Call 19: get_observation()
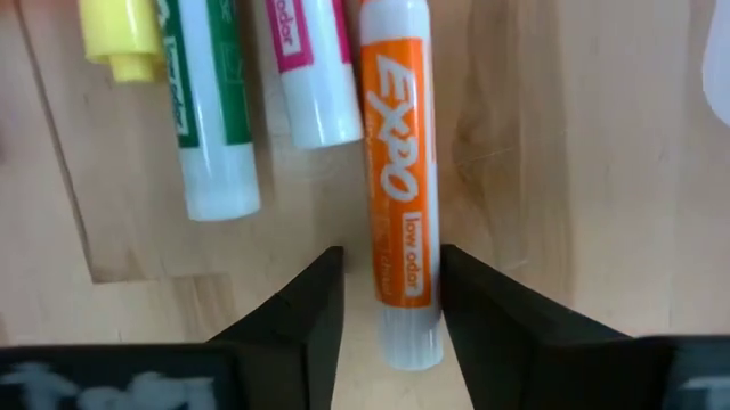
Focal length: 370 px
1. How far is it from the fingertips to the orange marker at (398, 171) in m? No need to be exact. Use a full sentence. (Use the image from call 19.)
Distance from the claw tips to the orange marker at (398, 171) is estimated at 0.03 m.
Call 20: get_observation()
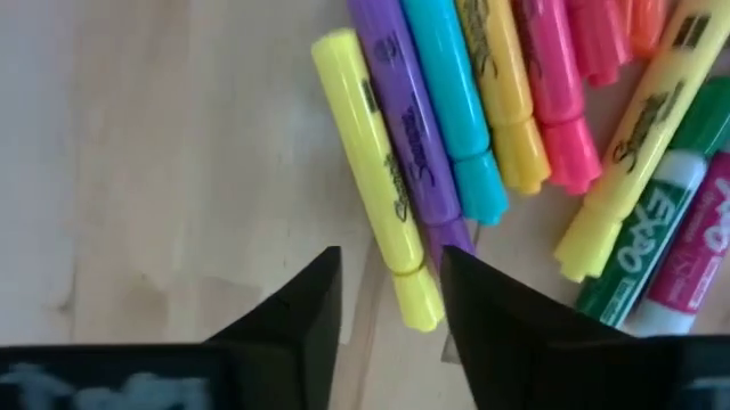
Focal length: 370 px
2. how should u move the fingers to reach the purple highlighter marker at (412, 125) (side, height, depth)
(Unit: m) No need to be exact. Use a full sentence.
For the tool tip to get to the purple highlighter marker at (412, 125), move it 0.01 m right, 0.03 m up and 0.04 m forward.
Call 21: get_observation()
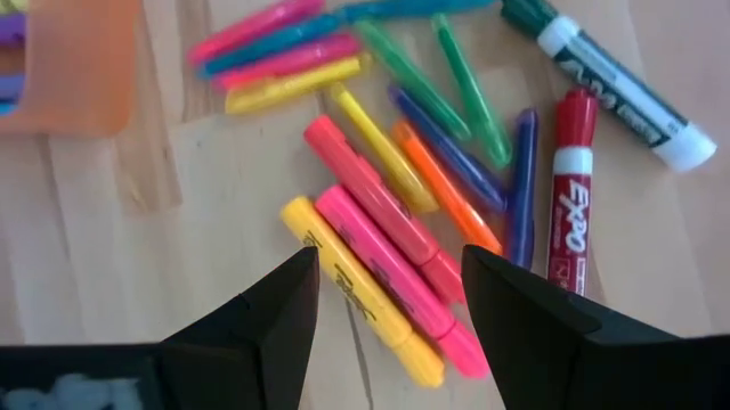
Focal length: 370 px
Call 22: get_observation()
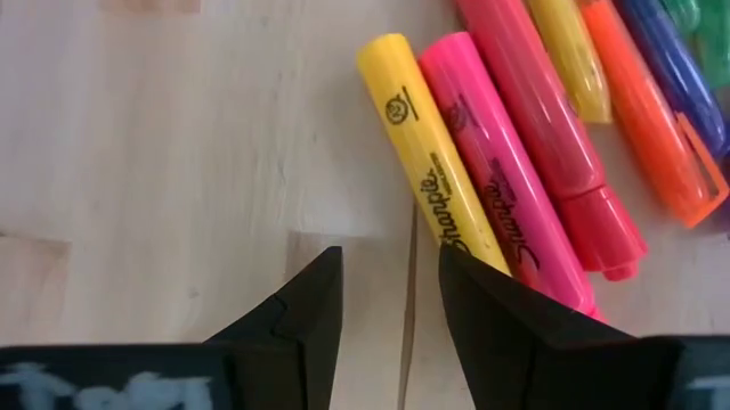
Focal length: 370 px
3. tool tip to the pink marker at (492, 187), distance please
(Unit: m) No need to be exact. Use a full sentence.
The separation between the fingertips and the pink marker at (492, 187) measures 0.04 m.
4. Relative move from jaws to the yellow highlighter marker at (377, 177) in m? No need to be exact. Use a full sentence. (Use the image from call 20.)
I can touch the yellow highlighter marker at (377, 177) with my fingertips by moving 0.01 m left, 0.02 m up and 0.04 m forward.
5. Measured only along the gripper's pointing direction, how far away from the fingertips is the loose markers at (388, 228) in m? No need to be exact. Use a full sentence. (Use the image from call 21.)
Moving straight along its axis, the tool tip reaches the level of the loose markers at (388, 228) after 0.08 m.
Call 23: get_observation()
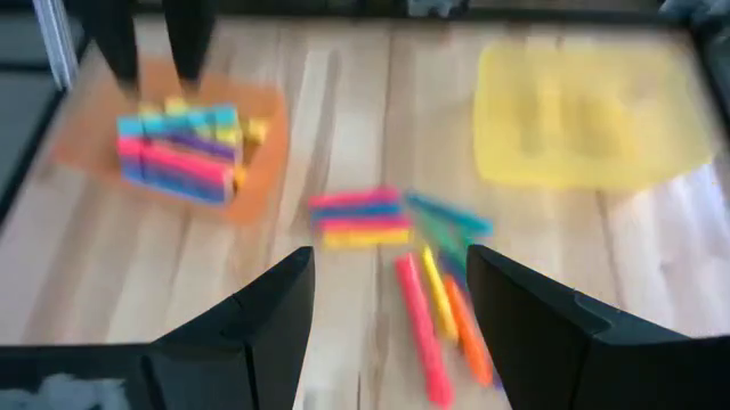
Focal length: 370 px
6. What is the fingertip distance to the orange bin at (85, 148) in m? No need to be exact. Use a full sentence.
The orange bin at (85, 148) sits 0.38 m from the gripper's fingertips.
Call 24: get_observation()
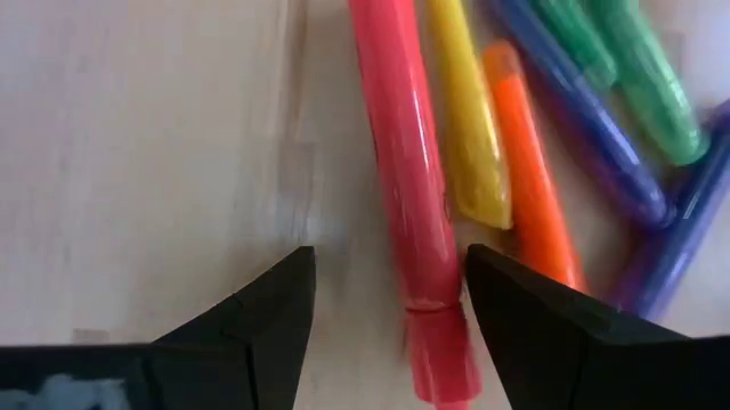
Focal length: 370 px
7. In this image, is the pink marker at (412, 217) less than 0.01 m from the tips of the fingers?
No.
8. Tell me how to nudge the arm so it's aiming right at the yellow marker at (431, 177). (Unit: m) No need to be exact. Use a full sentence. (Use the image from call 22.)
The alignment correction needed for the yellow marker at (431, 177) in the gripper's frame is 0.01 m right and 0.02 m up.
